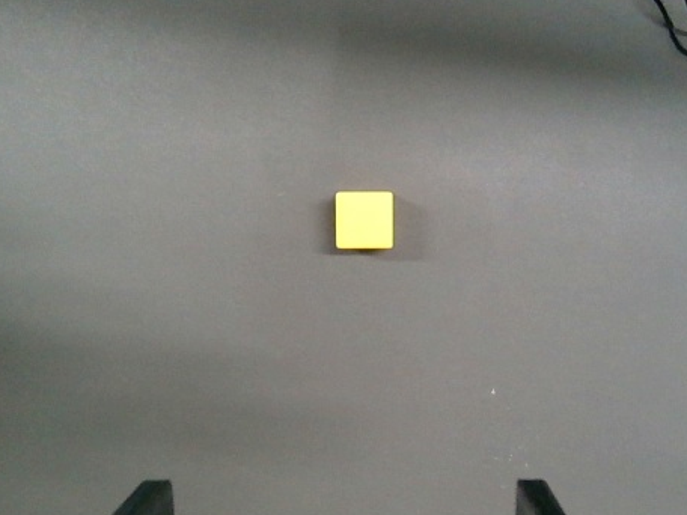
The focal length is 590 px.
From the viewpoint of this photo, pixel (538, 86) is 55 cm away.
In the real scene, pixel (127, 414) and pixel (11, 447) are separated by 13 cm, point to point.
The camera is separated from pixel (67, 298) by 59 cm.
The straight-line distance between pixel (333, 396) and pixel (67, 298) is 28 cm.
